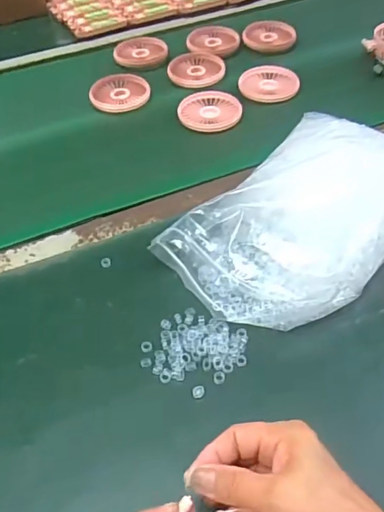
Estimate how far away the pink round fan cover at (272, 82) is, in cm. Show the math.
Endpoints: (237, 84), (300, 84)
Real size ≈ 9.3 cm
Apparent size = 300 - 237 = 63 px
Focal length ≈ 490 px
Depth = focal length · real size / apparent size = 490 · 9.3 / 63 = 72.3 cm
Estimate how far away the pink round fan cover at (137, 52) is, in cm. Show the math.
Endpoints: (113, 52), (168, 52)
Real size ≈ 9.2 cm
Apparent size = 168 - 113 = 55 px
Depth = focal length · real size / apparent size = 490 · 9.2 / 55 = 82.0 cm
